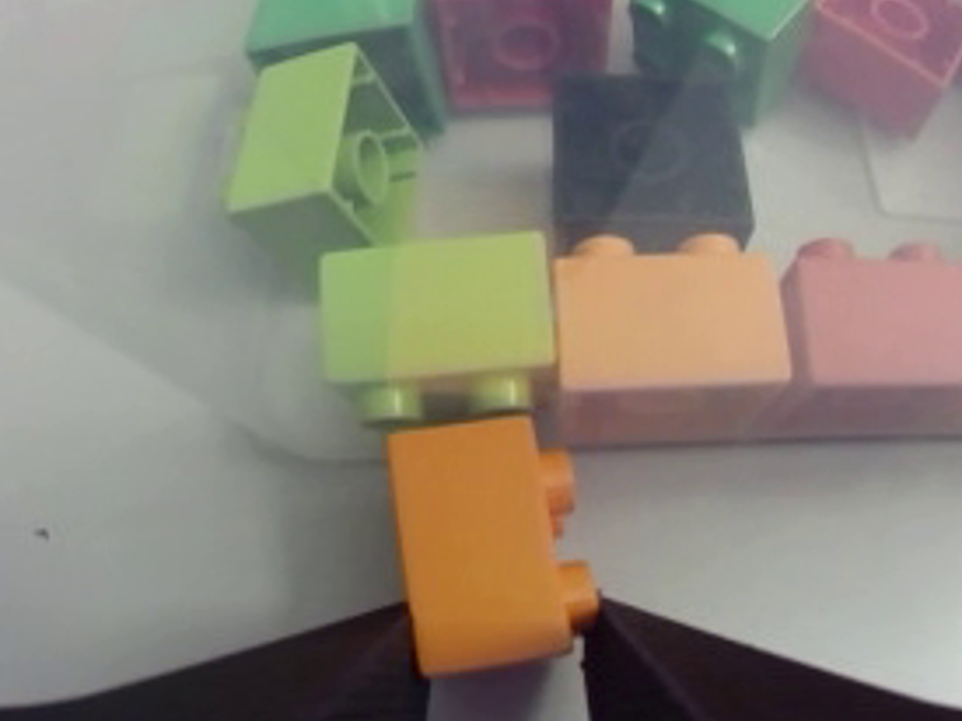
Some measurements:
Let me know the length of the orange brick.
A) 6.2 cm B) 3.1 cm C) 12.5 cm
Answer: B
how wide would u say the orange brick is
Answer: 2.0 cm
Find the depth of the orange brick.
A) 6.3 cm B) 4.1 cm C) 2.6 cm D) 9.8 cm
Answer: D
